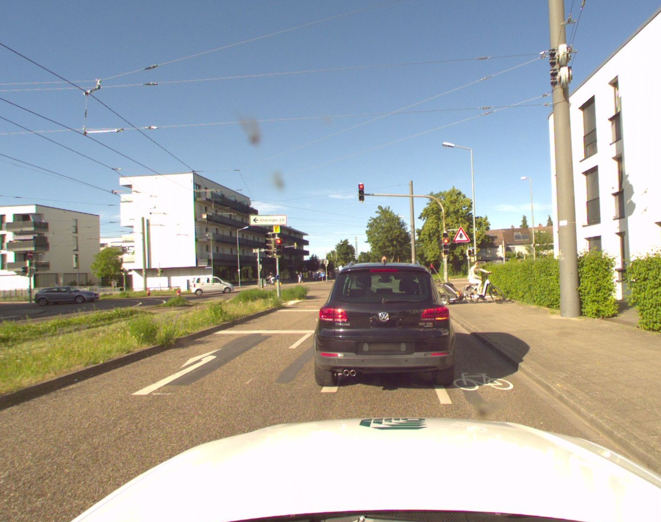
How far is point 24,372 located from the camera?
658cm

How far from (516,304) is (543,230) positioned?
52307mm

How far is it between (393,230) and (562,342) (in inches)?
2370

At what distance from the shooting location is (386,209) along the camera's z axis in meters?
69.5

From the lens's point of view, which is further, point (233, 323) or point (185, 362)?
point (233, 323)

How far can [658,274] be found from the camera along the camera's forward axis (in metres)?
6.84

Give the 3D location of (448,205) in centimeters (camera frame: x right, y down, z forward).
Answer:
(1481, -682, 4798)

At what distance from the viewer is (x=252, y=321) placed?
514 inches

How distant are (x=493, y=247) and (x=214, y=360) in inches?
2666

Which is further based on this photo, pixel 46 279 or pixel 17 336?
pixel 46 279

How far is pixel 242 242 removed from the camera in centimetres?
7180

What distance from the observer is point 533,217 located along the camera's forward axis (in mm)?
29432

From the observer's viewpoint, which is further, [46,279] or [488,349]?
[46,279]

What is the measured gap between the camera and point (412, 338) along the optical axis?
4.64 metres

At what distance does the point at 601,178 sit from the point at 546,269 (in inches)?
228

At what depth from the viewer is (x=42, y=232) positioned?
221 feet

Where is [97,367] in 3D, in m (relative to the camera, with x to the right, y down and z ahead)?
(-3.55, 1.64, 6.82)

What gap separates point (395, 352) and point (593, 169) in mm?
15811

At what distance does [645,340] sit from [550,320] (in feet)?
10.4

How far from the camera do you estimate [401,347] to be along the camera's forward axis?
468cm

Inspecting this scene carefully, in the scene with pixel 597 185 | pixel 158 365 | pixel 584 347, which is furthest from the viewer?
pixel 597 185

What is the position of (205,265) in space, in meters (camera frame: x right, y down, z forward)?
(-17.06, 0.61, 60.08)

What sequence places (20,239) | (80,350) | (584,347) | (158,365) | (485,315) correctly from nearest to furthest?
(584,347)
(158,365)
(80,350)
(485,315)
(20,239)
